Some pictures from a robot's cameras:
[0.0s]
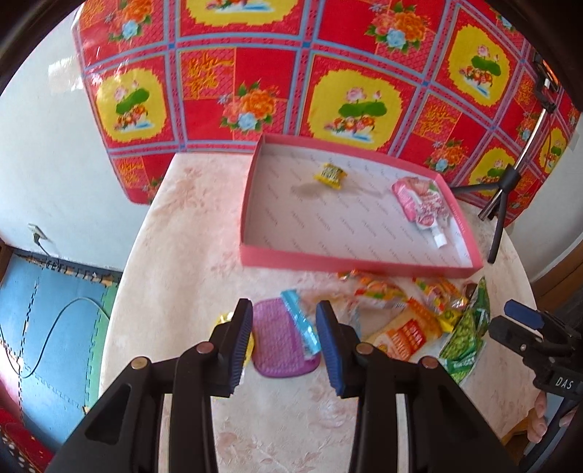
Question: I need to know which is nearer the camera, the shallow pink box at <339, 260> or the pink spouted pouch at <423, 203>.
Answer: The shallow pink box

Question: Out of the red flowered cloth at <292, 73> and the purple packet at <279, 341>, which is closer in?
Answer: The purple packet

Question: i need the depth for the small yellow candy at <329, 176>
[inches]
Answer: 9.6 in

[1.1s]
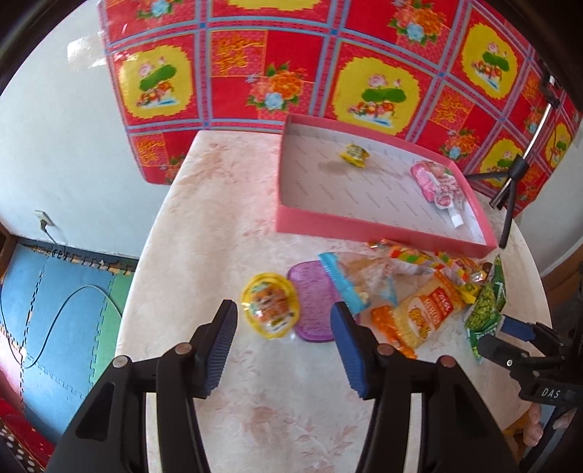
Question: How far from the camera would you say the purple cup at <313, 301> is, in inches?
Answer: 5.7 in

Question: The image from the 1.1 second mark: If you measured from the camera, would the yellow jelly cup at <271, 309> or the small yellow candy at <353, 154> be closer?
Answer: The yellow jelly cup

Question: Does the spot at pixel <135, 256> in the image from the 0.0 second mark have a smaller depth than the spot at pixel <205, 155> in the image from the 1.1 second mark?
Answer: Yes

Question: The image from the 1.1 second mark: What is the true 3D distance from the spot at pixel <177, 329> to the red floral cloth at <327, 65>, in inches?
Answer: 11.9 in

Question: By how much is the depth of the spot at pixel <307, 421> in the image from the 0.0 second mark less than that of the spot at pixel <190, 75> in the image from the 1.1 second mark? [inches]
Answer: 2.9 in

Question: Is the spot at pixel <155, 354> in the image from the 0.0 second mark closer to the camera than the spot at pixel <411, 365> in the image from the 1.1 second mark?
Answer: No

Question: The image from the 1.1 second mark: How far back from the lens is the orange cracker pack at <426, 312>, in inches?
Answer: 5.6 in

